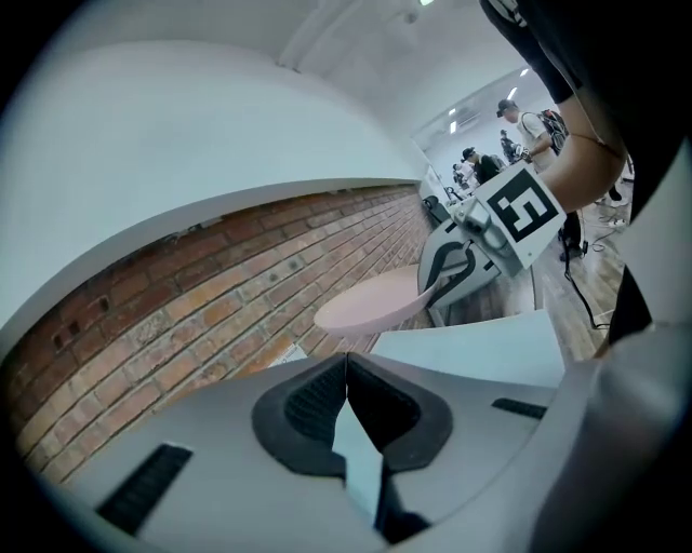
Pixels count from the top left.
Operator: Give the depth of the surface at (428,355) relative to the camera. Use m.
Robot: 0.441m.
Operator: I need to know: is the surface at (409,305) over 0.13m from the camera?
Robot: Yes.
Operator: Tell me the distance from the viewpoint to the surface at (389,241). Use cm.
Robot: 109.1cm.
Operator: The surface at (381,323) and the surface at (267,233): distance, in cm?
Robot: 49.0cm.
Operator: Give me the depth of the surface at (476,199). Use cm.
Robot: 13.4cm.
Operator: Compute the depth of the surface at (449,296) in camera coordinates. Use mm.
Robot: 188mm.
